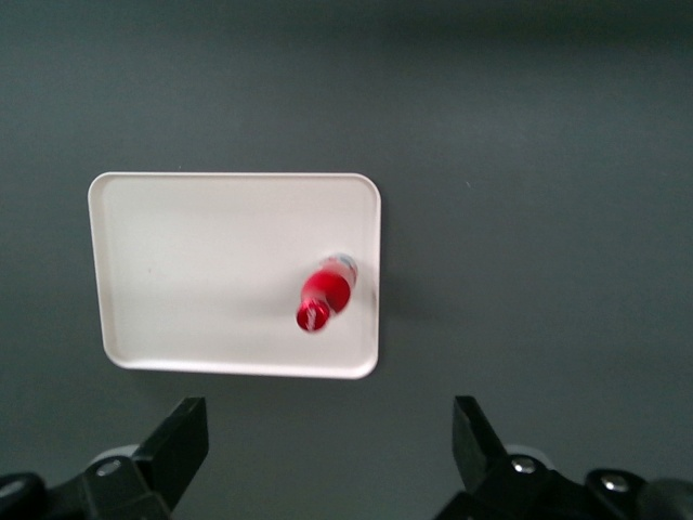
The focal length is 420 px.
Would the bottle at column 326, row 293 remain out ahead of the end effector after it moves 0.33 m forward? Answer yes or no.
No.

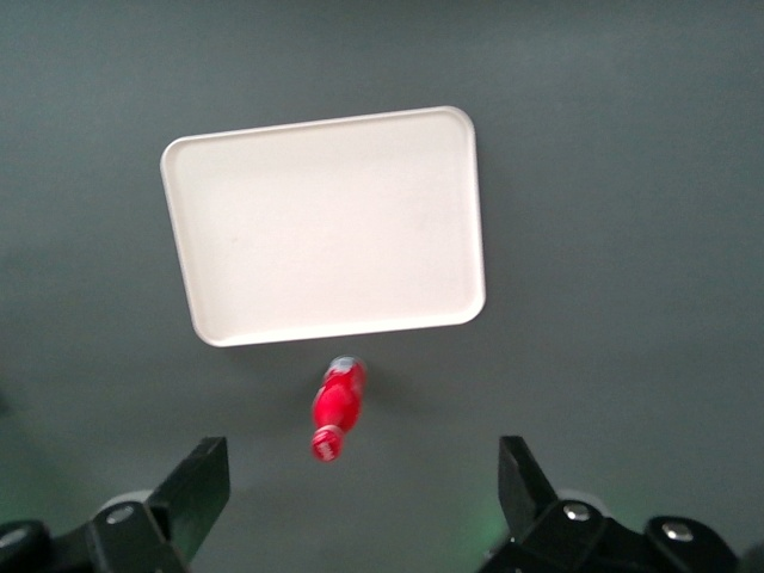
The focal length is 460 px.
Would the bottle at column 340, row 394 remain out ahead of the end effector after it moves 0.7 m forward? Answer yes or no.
No.

